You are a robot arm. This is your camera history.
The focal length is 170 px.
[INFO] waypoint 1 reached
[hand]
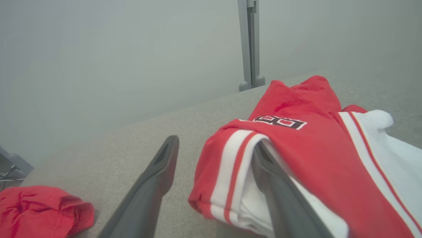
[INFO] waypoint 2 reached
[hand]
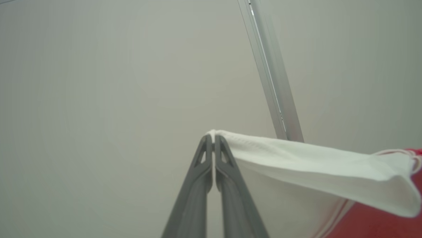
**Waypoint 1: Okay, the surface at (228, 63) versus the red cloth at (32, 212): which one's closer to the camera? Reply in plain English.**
The closer one is the red cloth at (32, 212).

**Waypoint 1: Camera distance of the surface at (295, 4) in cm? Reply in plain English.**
Its depth is about 59.4 cm.

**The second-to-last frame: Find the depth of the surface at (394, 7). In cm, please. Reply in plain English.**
65.6 cm.

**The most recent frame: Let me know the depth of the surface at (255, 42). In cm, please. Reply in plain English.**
I'd estimate 40.3 cm.

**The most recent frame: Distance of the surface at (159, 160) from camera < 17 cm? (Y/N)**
N

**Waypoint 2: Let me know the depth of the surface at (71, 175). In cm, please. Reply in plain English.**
37.7 cm from the camera.

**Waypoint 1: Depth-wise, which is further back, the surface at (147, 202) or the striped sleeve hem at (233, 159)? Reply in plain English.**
My answer is the striped sleeve hem at (233, 159).

